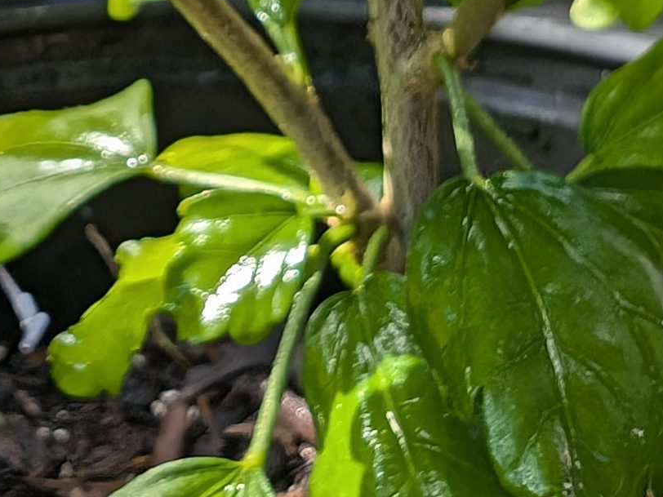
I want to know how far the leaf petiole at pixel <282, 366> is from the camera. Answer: 16.6 centimetres
